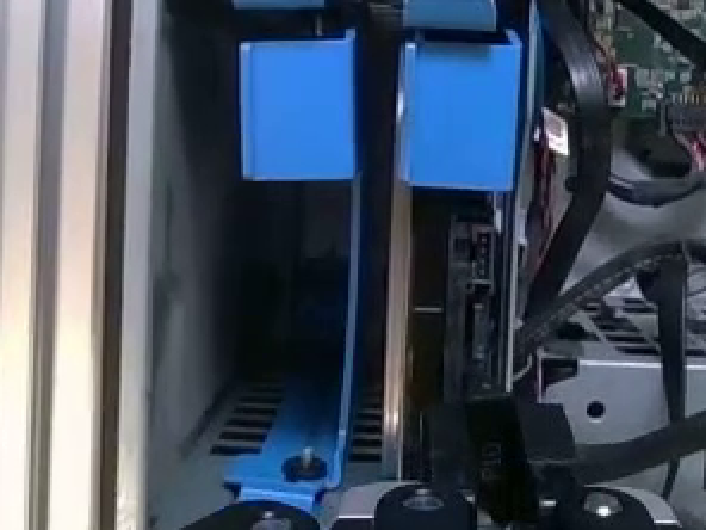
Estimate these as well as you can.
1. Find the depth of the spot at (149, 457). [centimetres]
18.0 centimetres
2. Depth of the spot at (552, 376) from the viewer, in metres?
0.239 metres
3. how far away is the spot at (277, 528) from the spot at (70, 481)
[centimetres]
26.1 centimetres
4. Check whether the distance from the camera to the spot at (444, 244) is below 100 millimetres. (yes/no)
no
